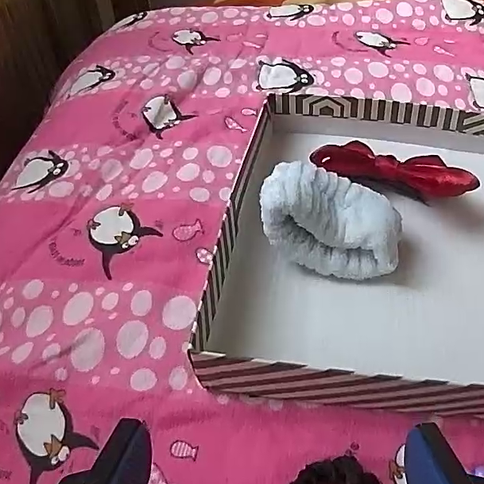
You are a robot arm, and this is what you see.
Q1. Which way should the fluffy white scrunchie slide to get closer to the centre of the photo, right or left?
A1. left

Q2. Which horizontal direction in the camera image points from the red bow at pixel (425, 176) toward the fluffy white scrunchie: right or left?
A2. left

